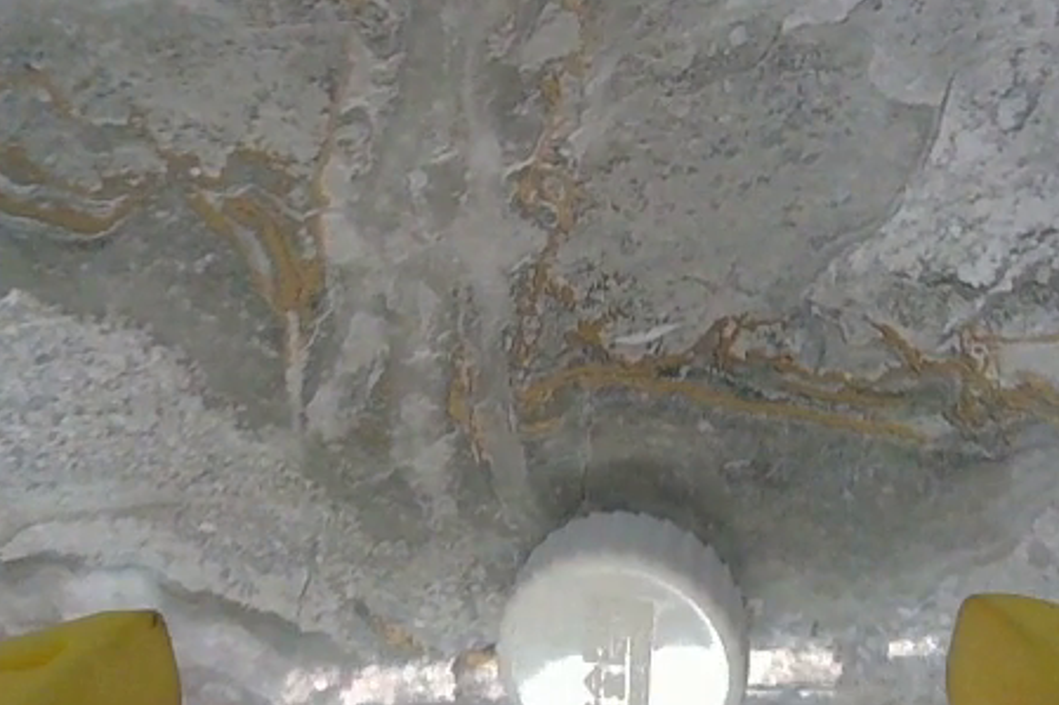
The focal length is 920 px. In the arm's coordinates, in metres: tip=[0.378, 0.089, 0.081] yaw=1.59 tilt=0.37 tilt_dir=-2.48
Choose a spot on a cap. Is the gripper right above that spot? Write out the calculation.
Cap: at (621, 644)
Where the gripper would land: (648, 451)
Gap right in the image ≈ -0.003 m
Gap up in the image ≈ -0.028 m
Image right, in the arm's axes = (cos(yaw), sin(yaw)) = (cos(1.59), sin(1.59)) = (-0.019, 1.000)
Image up, in the arm's axes = (-sin(yaw), cos(yaw)) = (-1.000, -0.019)
Move = gap right × image right + gap up × image up = -0.003 × (-0.019, 1.000) + (-0.028) × (-1.000, -0.019) = (0.028, -0.002) m
Target = tip + move = (0.378, 0.089) + (0.028, -0.002) = (0.406, 0.087) m
Distance to move = √(0.028² + (-0.002)²) = 0.028 m
Lined up (within 0.02 m)? 0.028 ≥ 0.02, so no
